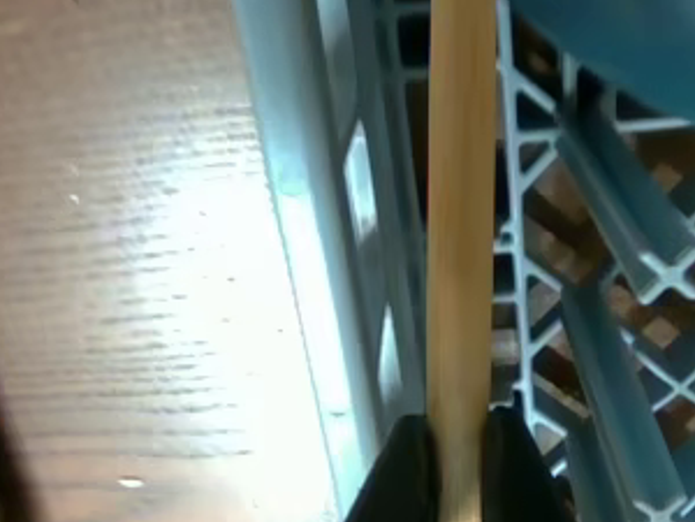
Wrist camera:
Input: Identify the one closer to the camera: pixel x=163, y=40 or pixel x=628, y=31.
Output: Pretty sure it's pixel x=628, y=31.
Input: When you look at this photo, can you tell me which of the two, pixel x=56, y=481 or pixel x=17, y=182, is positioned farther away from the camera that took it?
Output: It would be pixel x=56, y=481.
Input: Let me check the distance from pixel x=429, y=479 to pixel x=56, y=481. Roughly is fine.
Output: That's roughly 0.23 meters.
